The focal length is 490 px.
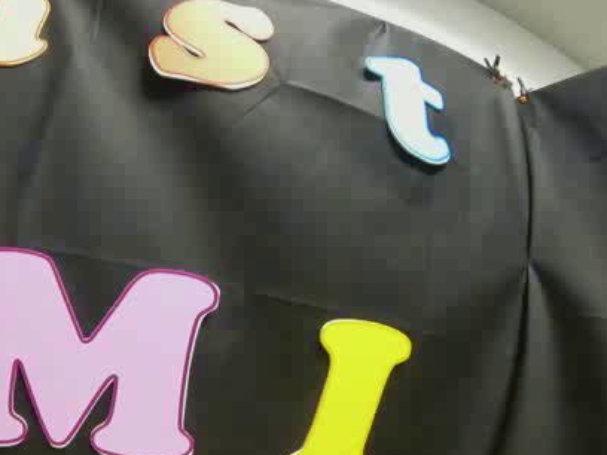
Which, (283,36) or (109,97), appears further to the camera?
(283,36)

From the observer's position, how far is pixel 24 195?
61.0 centimetres

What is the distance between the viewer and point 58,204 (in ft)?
2.05

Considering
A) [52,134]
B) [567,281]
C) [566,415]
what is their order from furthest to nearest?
[567,281], [566,415], [52,134]

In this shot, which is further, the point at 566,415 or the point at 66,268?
the point at 566,415

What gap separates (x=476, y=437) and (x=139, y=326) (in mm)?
678

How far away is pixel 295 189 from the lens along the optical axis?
31.14 inches

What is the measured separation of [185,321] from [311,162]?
0.38m

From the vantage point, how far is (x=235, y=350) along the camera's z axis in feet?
2.22

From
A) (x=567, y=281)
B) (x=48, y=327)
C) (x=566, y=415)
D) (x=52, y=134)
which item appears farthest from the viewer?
(x=567, y=281)

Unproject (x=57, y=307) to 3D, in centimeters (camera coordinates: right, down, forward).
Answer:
(-33.1, 11.3, 57.5)

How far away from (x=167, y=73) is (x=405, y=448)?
0.85 m

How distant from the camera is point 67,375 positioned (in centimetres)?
55.6

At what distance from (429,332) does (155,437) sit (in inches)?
20.33

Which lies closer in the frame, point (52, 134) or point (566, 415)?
point (52, 134)

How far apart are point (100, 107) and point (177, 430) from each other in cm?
58.3

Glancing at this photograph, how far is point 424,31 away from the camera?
1217 mm

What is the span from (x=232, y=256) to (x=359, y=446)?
1.370ft

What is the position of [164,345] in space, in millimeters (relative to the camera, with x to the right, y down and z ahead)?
(-192, 185, 623)

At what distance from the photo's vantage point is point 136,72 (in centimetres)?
74.9

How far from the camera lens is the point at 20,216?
59.9 centimetres

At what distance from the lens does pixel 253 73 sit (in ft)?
2.78

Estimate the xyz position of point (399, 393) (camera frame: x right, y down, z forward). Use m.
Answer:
(0.180, 0.311, 0.779)
